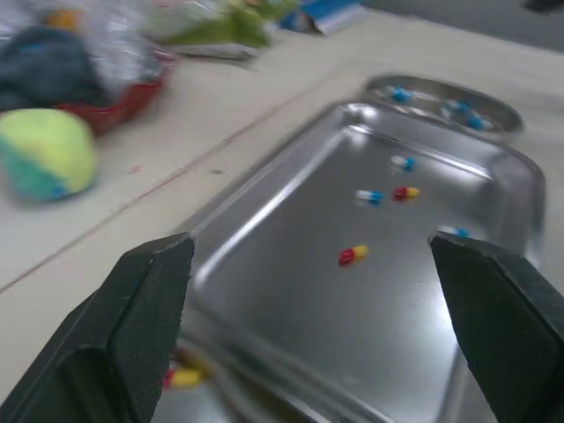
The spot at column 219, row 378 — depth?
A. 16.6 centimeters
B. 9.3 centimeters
A
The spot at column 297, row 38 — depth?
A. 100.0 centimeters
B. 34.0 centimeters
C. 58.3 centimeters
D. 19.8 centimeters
C
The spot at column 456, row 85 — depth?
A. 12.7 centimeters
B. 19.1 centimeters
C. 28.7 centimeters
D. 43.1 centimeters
D
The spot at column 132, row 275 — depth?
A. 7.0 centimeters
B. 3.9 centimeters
A
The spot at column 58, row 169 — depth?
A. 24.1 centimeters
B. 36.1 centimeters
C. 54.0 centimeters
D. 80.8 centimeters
A
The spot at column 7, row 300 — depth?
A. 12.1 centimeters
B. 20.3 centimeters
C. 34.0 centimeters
B
